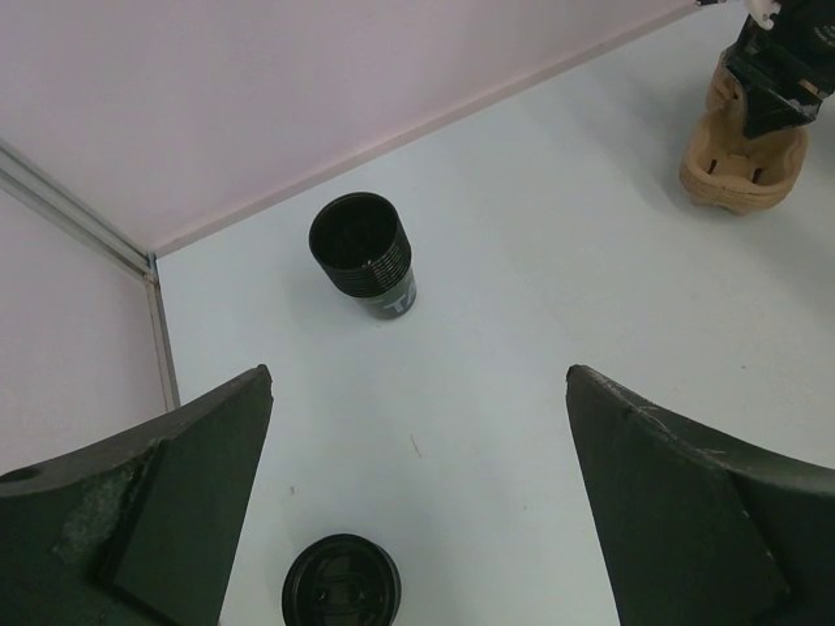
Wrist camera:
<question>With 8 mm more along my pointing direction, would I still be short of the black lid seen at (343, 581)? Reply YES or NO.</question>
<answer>YES</answer>
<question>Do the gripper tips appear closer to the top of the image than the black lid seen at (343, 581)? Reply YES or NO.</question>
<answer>YES.</answer>
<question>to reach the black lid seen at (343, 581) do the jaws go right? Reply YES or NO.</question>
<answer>NO</answer>
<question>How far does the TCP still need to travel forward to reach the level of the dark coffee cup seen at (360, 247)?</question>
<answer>32.3 cm from the fingertips.</answer>
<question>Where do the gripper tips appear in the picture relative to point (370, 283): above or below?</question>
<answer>The gripper tips appear below point (370, 283) in the picture.</answer>
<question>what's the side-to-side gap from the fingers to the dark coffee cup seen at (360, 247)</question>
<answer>Should be 6.2 cm to the left.</answer>
